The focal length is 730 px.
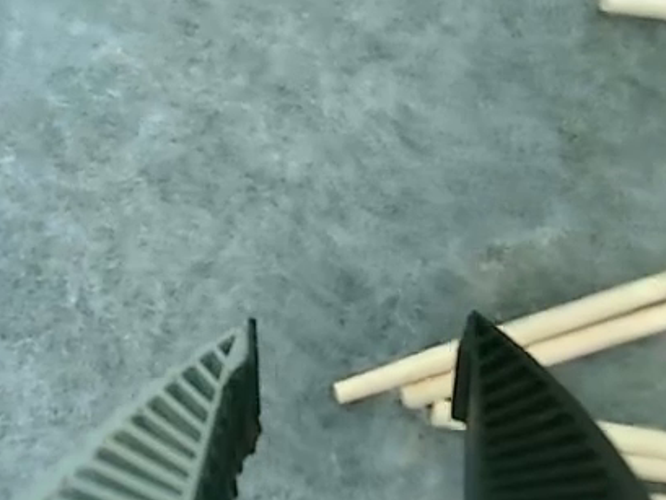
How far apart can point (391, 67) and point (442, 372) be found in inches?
2.48

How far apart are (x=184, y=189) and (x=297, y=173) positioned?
2.3 centimetres

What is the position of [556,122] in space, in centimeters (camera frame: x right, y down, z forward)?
(4.7, -2.6, 15.3)

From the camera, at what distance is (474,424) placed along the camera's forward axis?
104 mm

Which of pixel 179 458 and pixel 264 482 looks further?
pixel 264 482

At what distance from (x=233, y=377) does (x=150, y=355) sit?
0.039 metres

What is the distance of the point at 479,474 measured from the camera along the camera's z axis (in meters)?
0.093

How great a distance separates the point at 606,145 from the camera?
0.504 feet

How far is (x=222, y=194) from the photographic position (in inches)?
5.83

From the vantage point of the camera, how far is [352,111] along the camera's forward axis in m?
0.150

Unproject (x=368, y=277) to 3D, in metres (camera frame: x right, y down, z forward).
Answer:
(0.007, 0.006, 0.150)

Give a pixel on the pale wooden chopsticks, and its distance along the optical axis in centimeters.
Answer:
(543,329), 14.8 centimeters

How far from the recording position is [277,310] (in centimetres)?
14.9

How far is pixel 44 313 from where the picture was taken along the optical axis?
146 mm

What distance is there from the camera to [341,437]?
15.0 centimetres

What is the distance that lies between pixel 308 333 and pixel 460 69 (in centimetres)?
6.3

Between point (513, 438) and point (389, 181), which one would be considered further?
point (389, 181)
